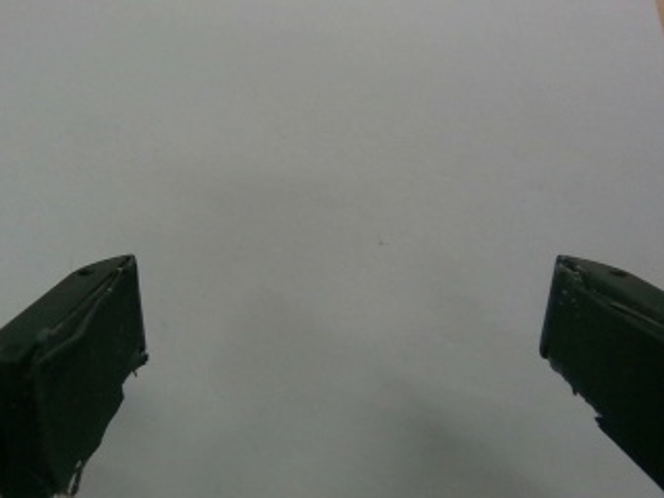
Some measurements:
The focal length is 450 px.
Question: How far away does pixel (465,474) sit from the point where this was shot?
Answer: Its depth is about 0.117 meters.

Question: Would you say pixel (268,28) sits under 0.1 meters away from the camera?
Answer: no

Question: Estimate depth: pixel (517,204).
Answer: The camera is 0.172 meters from pixel (517,204).

